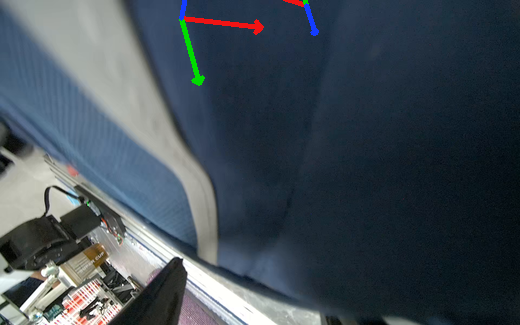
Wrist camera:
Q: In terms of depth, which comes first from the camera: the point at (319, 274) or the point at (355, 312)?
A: the point at (355, 312)
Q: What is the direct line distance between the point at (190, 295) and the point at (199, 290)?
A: 42 millimetres
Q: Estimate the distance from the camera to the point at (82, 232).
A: 421 millimetres
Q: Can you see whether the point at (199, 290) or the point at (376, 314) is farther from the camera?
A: the point at (199, 290)
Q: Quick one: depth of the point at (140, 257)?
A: 457 millimetres
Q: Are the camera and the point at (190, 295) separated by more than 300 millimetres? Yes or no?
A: yes
